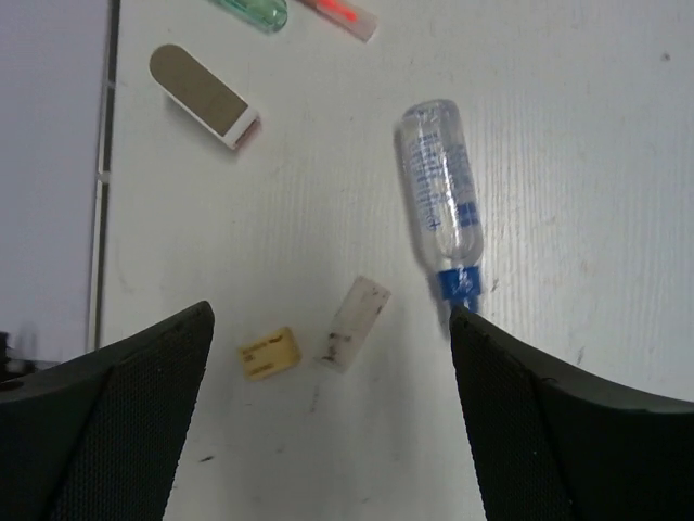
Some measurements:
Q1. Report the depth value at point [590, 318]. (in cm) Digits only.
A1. 23.7

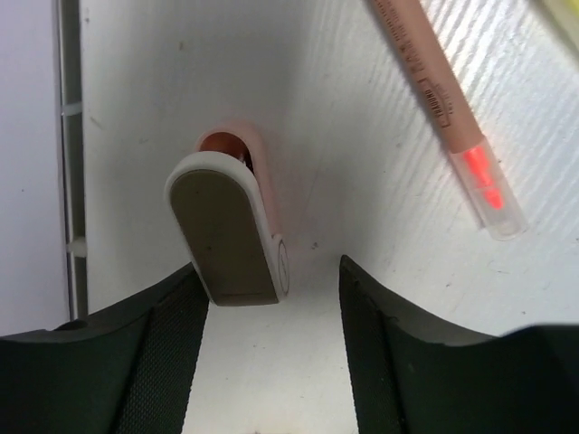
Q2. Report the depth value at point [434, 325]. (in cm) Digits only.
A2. 7.7

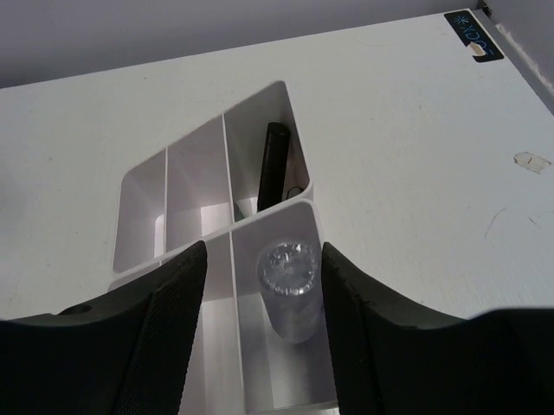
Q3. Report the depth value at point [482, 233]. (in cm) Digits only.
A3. 29.9

